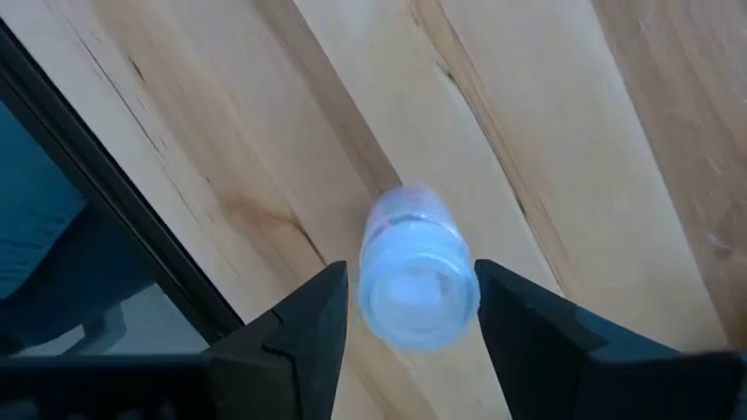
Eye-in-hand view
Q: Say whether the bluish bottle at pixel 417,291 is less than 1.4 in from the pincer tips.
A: yes
